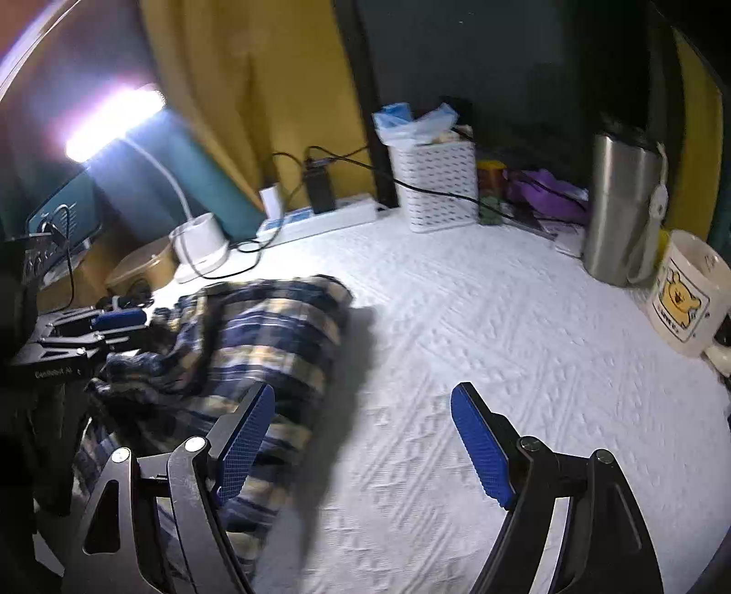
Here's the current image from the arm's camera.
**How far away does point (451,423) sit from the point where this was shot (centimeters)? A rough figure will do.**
Approx. 17 cm.

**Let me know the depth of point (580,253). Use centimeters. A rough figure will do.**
Approx. 24 cm.

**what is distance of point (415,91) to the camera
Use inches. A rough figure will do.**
Approx. 12 in.

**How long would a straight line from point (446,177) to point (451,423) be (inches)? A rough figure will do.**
Approx. 11 in.

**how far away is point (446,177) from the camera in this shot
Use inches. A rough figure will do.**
Approx. 12 in.

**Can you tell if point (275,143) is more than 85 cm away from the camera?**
No.

